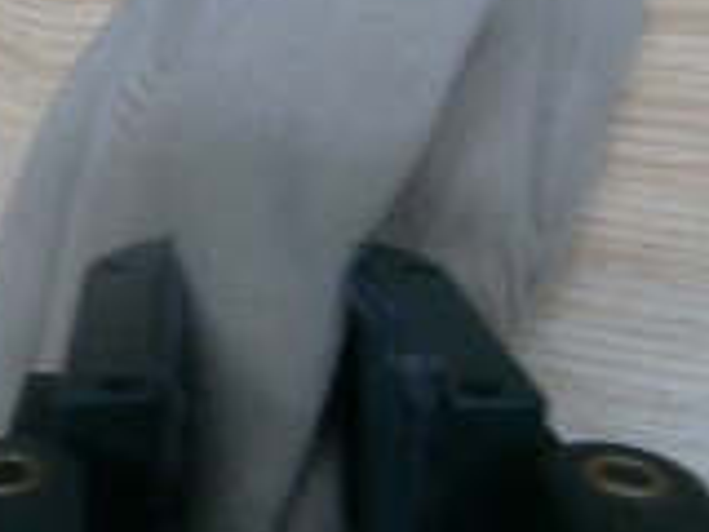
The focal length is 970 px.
<question>how much farther is the point at (206, 139) compared to the point at (427, 525)</question>
<answer>About 2.6 centimetres.</answer>
<question>Which sits in front relative to the camera, the point at (245, 481) or the point at (152, 11)?</question>
<answer>The point at (245, 481).</answer>
<question>What's the camera-distance offset of the point at (502, 219) beyond the point at (525, 392)?</question>
<answer>About 3.3 centimetres.</answer>
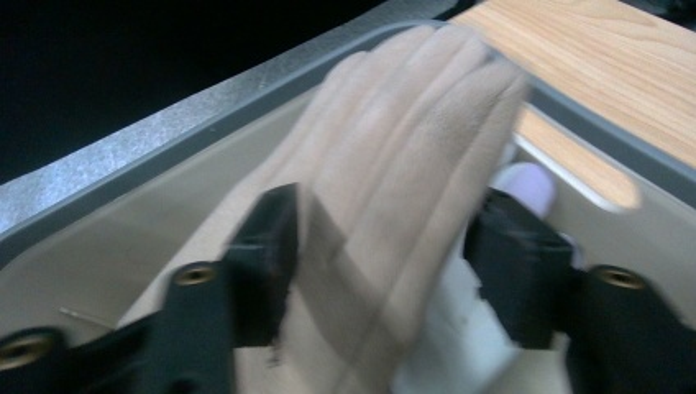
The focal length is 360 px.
<question>how much farther is the point at (45, 286) compared to the point at (604, 337)</question>
<answer>About 11.9 centimetres.</answer>
<question>Which sits in front relative to the camera, the point at (46, 92) or the point at (255, 307)?</question>
<answer>The point at (255, 307).</answer>
<question>What's the camera-distance offset of the point at (376, 38) beyond the point at (432, 156)?</question>
<answer>About 10.2 centimetres.</answer>
